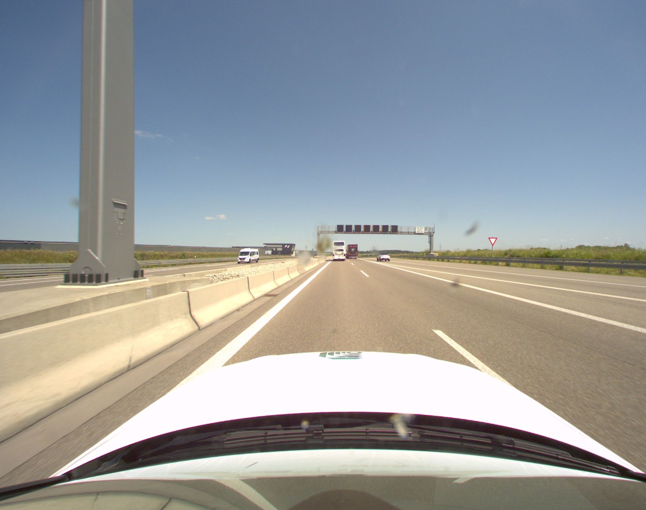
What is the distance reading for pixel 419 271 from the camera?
19453 mm

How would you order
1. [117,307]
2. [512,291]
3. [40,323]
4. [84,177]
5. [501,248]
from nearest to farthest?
[40,323], [117,307], [84,177], [512,291], [501,248]

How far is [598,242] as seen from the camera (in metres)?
19.4

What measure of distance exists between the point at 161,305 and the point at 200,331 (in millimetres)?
1016

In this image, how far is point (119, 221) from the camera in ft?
16.8

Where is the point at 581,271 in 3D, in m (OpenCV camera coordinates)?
(17.87, 1.15, 17.17)

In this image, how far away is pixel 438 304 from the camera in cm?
727

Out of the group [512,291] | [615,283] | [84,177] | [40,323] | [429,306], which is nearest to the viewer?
[40,323]

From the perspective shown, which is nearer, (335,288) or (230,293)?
(230,293)

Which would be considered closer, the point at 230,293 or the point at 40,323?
the point at 40,323

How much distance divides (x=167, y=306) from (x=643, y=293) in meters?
13.6

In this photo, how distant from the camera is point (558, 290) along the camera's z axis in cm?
916

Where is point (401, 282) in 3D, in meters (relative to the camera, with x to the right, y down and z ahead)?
(3.94, 1.36, 12.93)

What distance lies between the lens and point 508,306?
6876 mm

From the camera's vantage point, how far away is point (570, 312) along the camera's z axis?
19.5 feet

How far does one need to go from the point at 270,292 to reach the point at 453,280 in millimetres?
9073

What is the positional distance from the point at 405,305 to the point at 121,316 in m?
6.21

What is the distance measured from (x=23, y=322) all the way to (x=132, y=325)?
1119 millimetres

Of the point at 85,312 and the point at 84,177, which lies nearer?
the point at 85,312

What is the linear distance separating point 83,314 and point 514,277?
1700 cm

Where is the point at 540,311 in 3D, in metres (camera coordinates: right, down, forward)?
(5.33, 1.37, 6.16)

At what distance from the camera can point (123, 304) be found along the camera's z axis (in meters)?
4.12

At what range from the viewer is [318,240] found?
54649mm
